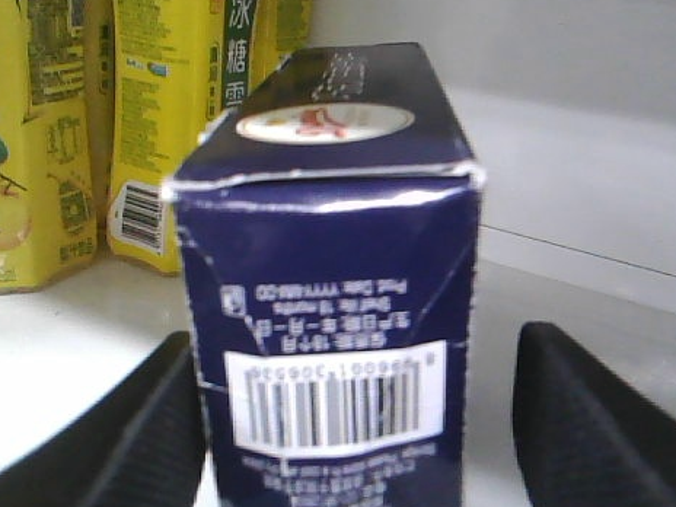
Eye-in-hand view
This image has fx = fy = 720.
| hand lateral shift for the blue biscuit pack (cm; use signs: + is right) | -0.5 |
